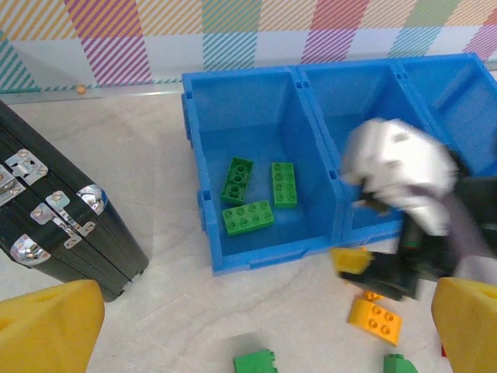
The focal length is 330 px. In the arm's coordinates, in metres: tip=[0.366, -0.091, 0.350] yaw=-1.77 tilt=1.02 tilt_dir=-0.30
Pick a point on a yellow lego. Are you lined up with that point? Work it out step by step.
Yellow lego: pixel (368, 316)
Where the gripper would land, going straight down: (221, 355)
Offset right in the image ≈ 0.173 m
Offset up in the image ≈ 0.040 m
Image right, in the arm's axes = (cos(yaw), sin(yaw)) = (cos(-1.77), sin(-1.77)) = (-0.198, -0.980)
Image up, in the arm's axes = (-sin(yaw), cos(yaw)) = (0.980, -0.198)
Move = offset right · image right + offset up · image up = 0.173 · (-0.198, -0.980) + 0.040 · (0.980, -0.198) = (0.005, -0.177) m
Target = tip + move = (0.366, -0.091) + (0.005, -0.177) = (0.371, -0.268) m
Distance to move = √(0.005² + (-0.177)²) = 0.177 m
Lined up (within 0.02 m)? 0.177 ≥ 0.02, so no
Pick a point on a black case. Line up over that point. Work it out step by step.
Black case: pixel (62, 229)
Where the gripper would land, going straight down: (221, 355)
Offset right in the image ≈ -0.112 m
Offset up in the image ≈ 0.060 m
Image right, in the arm's axes = (cos(yaw), sin(yaw)) = (cos(-1.77), sin(-1.77)) = (-0.198, -0.980)
Image up, in the arm's axes = (-sin(yaw), cos(yaw)) = (0.980, -0.198)
Move = offset right · image right + offset up · image up = -0.112 · (-0.198, -0.980) + 0.060 · (0.980, -0.198) = (0.081, 0.098) m
Target = tip + move = (0.366, -0.091) + (0.081, 0.098) = (0.447, 0.007) m
Distance to move = √(0.081² + 0.098²) = 0.127 m
Already lined up (within 0.02 m)? 0.127 ≥ 0.02, so no
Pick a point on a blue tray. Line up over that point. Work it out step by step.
Blue tray: pixel (295, 114)
Where the gripper would land, going straight down: (221, 355)
Offset right in the image ≈ 0.079 m
Offset up in the image ≈ 0.279 m
Image right, in the arm's axes = (cos(yaw), sin(yaw)) = (cos(-1.77), sin(-1.77)) = (-0.198, -0.980)
Image up, in the arm's axes = (-sin(yaw), cos(yaw)) = (0.980, -0.198)
Move = offset right · image right + offset up · image up = 0.079 · (-0.198, -0.980) + 0.279 · (0.980, -0.198) = (0.258, -0.133) m
Target = tip + move = (0.366, -0.091) + (0.258, -0.133) = (0.624, -0.224) m
Distance to move = √(0.258² + (-0.133)²) = 0.290 m
Already lined up (within 0.02 m)? 0.290 ≥ 0.02, so no
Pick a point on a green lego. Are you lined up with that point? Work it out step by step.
Green lego: pixel (253, 217)
Where the gripper would land, going straight down: (221, 355)
Offset right in the image ≈ 0.031 m
Offset up in the image ≈ 0.157 m
Image right, in the arm's axes = (cos(yaw), sin(yaw)) = (cos(-1.77), sin(-1.77)) = (-0.198, -0.980)
Image up, in the arm's axes = (-sin(yaw), cos(yaw)) = (0.980, -0.198)
Move = offset right · image right + offset up · image up = 0.031 · (-0.198, -0.980) + 0.157 · (0.980, -0.198) = (0.148, -0.061) m
Target = tip + move = (0.366, -0.091) + (0.148, -0.061) = (0.514, -0.152) m
Distance to move = √(0.148² + (-0.061)²) = 0.160 m
Lined up (within 0.02 m)? 0.160 ≥ 0.02, so no
